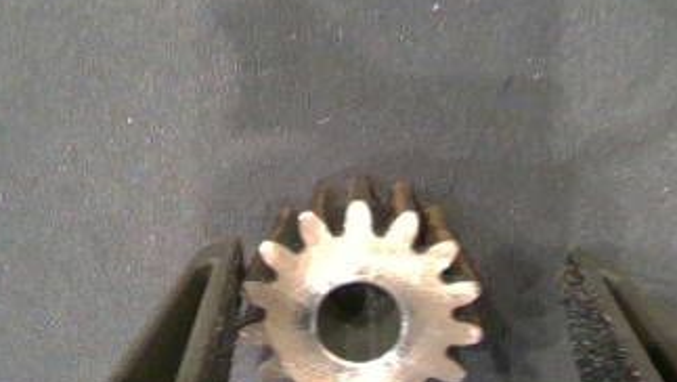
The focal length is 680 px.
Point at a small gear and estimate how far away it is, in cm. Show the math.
Position in the image: (342, 355)
Endpoints: (272, 235), (464, 374)
Span in the image = √((464 − 272)² + (374 − 235)²) = 237 px
True span ≈ 4.1 cm
Distance = focal length × true span / span in the image = 680 × 4.1 / 237 = 11.8 cm
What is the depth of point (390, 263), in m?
0.11
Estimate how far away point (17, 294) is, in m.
0.15
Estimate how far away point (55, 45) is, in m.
0.13
